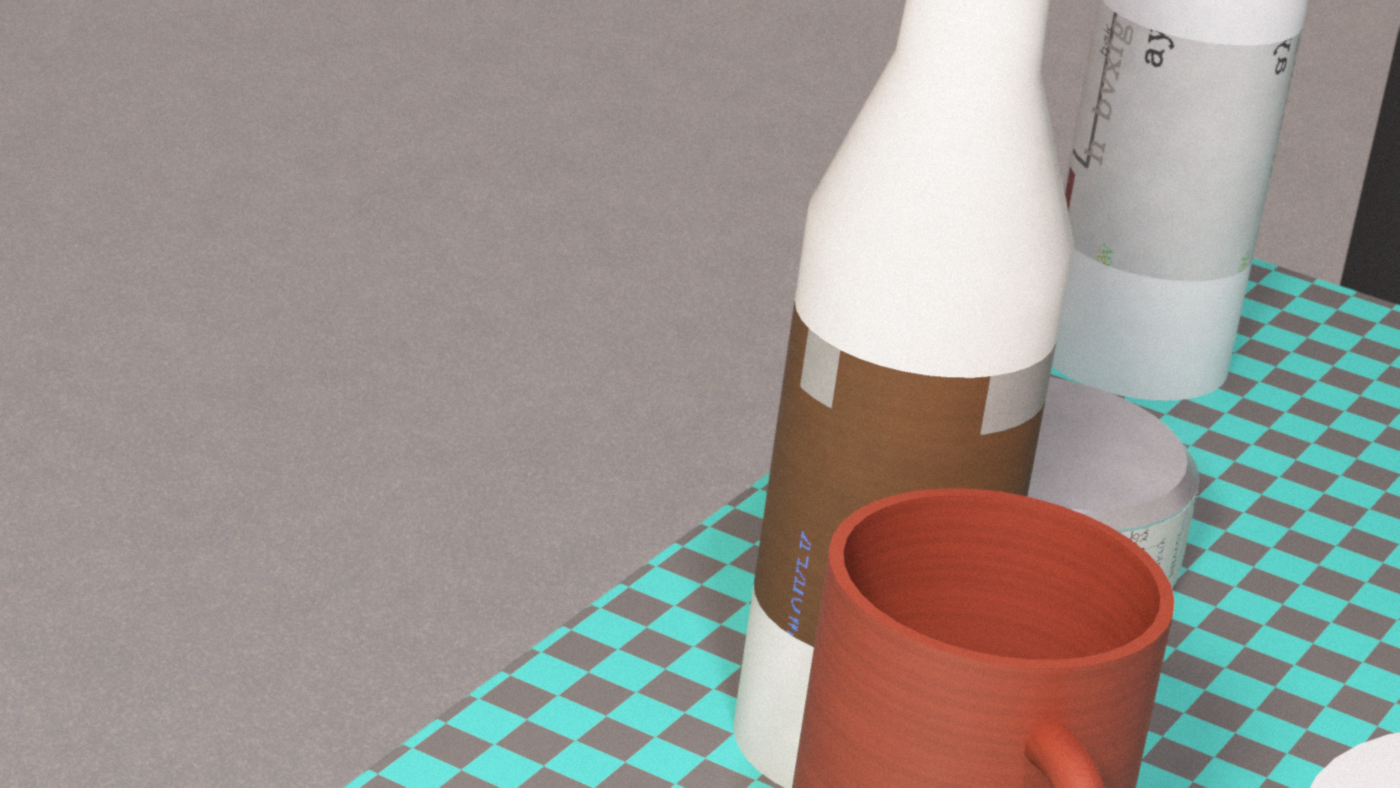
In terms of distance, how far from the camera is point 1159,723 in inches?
31.38

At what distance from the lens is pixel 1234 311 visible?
0.962 meters

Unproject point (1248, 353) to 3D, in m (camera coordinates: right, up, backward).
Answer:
(0.172, 0.013, -0.998)

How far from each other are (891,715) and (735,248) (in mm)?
2633

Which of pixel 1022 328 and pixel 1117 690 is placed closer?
pixel 1117 690

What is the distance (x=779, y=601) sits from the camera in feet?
2.418

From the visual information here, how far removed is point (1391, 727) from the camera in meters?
0.808

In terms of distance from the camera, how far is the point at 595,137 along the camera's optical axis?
348.6cm

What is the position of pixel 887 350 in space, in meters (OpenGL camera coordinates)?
(0.041, 0.010, -0.695)

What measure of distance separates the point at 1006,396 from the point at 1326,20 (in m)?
3.533

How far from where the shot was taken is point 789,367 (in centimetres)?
72.2

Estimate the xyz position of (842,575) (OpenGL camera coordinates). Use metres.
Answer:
(0.029, -0.037, -0.653)

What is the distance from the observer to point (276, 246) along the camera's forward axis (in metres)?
3.143

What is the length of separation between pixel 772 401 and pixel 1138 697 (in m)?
2.321

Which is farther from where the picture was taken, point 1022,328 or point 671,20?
point 671,20

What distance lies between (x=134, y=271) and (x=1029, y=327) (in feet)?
7.999

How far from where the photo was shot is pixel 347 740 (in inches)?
93.97

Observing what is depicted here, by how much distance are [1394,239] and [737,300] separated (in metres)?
1.766

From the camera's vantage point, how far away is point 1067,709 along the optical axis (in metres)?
0.636

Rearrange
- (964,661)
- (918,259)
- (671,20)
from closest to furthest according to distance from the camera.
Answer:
1. (964,661)
2. (918,259)
3. (671,20)

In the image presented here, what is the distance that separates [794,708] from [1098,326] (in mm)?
252

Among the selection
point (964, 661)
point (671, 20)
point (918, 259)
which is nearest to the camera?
point (964, 661)

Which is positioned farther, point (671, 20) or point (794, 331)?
point (671, 20)
